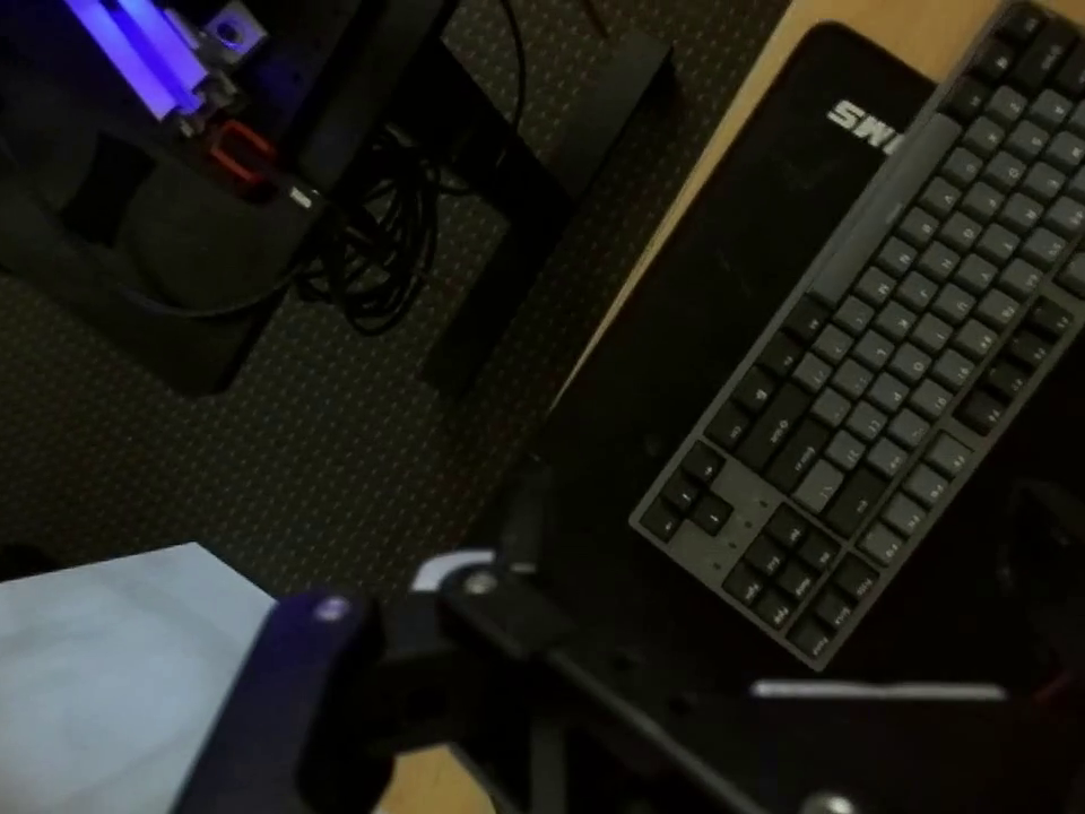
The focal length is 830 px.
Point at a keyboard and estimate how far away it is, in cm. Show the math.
Position in the image: (1062, 139)
Edges: (828, 243), (1032, 395)
Apparent span = √((1032 - 828)² + (395 - 243)²) = 254 px
Physical span ≈ 13.1 cm
Distance from the camera = focal length × physical span / apparent span = 830 × 13.1 / 254 = 42.8 cm
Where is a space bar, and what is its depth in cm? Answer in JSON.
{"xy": [927, 148], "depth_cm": 44.0}
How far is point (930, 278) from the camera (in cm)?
43.8
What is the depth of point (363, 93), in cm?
55.4
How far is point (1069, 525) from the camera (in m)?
0.139
